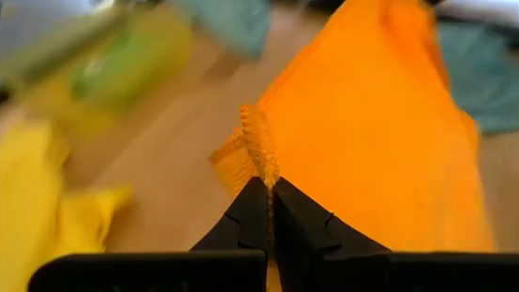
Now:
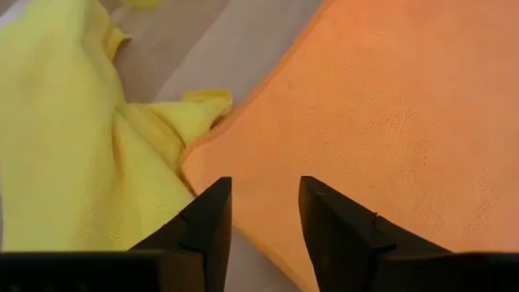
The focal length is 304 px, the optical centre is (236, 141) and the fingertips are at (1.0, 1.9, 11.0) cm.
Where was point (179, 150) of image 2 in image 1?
[97, 229]
